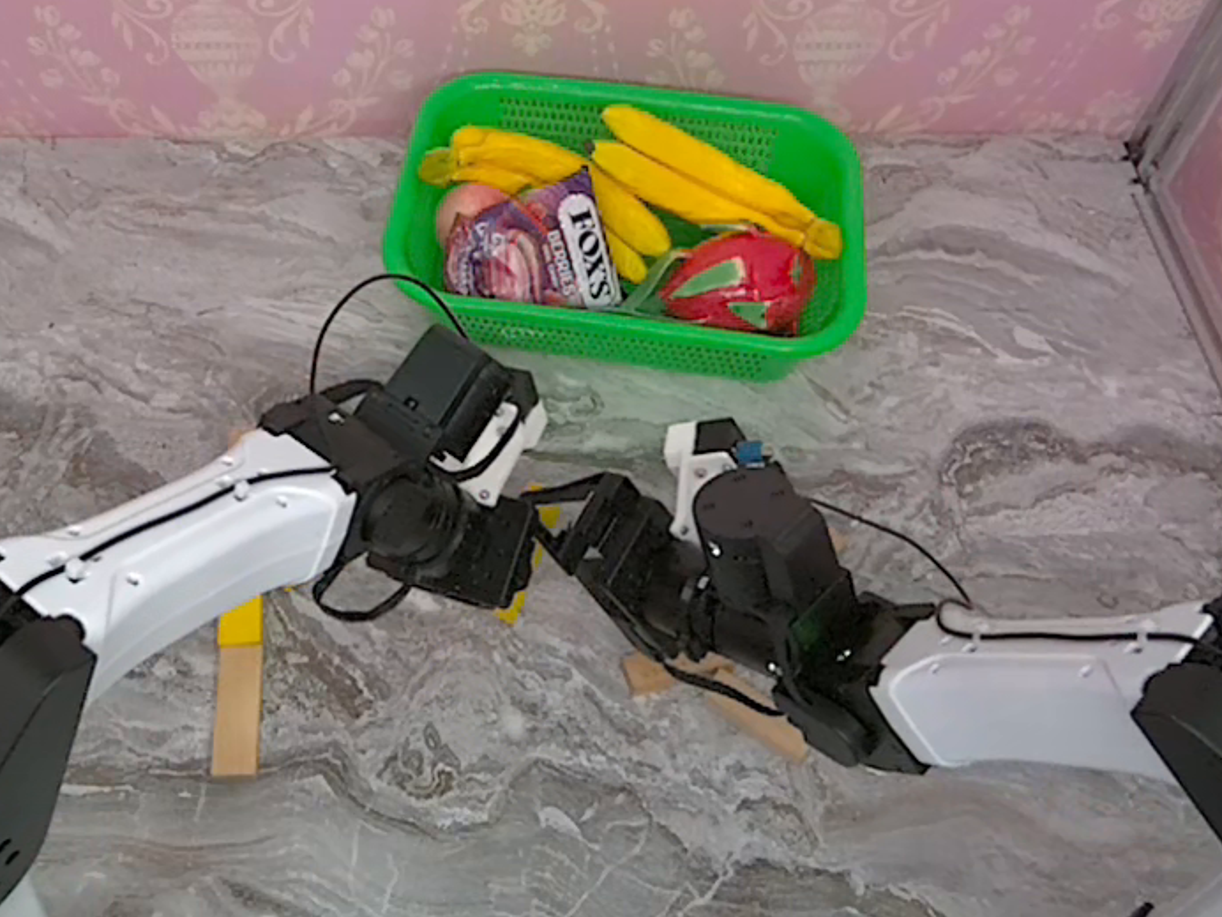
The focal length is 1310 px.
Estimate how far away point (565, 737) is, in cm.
88.5
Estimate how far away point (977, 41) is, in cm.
117.3
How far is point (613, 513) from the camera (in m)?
0.81
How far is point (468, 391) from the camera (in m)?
0.72
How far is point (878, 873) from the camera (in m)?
0.83
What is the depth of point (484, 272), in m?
1.06
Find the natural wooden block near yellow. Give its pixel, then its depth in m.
(235, 750), 0.873 m
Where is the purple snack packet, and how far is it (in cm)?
(548, 242), 106.2 cm
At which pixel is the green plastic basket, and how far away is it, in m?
(813, 149), 1.133 m
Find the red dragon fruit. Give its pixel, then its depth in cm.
(739, 280), 101.7 cm
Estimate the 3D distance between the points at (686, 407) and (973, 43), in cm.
43.7
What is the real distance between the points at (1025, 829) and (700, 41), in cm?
66.7
